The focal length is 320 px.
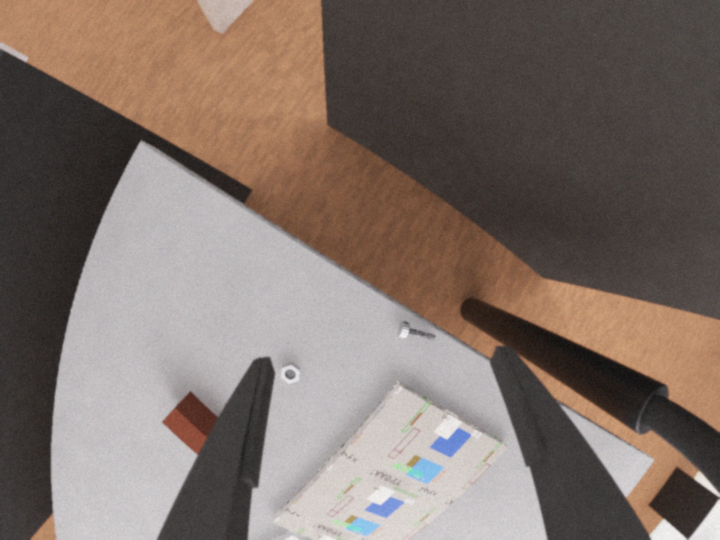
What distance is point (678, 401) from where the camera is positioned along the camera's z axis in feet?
4.333

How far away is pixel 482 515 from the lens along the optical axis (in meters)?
0.320

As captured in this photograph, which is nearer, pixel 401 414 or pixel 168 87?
pixel 401 414

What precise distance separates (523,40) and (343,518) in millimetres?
580

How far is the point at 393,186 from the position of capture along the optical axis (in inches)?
40.39

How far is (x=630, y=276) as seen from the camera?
0.567 meters

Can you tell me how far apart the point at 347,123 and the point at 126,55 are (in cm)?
106.3

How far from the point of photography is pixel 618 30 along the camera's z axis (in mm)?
164

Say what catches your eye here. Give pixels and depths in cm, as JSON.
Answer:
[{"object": "nut", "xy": [287, 376], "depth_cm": 27.4}, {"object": "block", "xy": [191, 422], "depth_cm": 23.9}, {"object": "bolt", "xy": [414, 332], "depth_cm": 27.3}, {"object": "book", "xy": [392, 473], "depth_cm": 28.4}]

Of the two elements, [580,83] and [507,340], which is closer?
[580,83]

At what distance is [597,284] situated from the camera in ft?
2.494

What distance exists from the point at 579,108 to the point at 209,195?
0.434 meters

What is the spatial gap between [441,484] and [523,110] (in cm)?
50.1

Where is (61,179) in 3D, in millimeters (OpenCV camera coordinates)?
(-347, -105, 245)

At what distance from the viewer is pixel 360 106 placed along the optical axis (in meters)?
0.710

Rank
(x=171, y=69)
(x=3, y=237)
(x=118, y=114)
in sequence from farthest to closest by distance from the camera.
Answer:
(x=171, y=69), (x=118, y=114), (x=3, y=237)

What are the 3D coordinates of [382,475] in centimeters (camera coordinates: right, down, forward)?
(2.3, 21.3, 28.4)

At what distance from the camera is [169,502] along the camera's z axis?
0.933 feet
